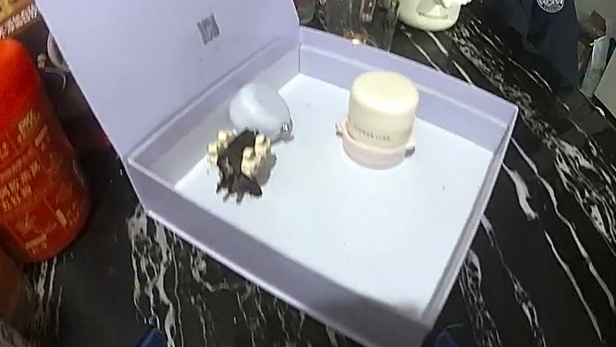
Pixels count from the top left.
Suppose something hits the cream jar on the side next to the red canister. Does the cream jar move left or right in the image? right
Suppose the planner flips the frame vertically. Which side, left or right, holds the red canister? left
